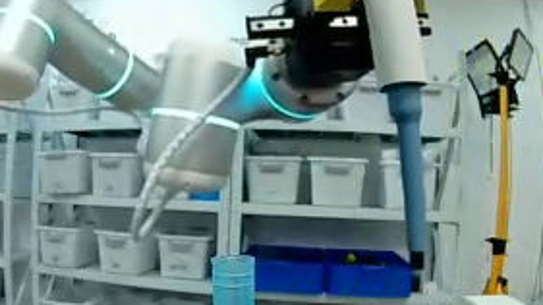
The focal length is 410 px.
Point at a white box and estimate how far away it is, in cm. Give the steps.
Position in the image: (271, 172)
Edge pixels: (249, 178), (299, 180)
Size in the image = √((299 - 249)² + (180 - 178)²) = 50 px
Physical size ≈ 24.8 cm
Depth = focal length · physical size / size in the image = 410 · 24.8 / 50 = 203.4 cm
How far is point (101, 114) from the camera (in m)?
2.151
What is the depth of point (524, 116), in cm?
213.3
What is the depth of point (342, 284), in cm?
184.7
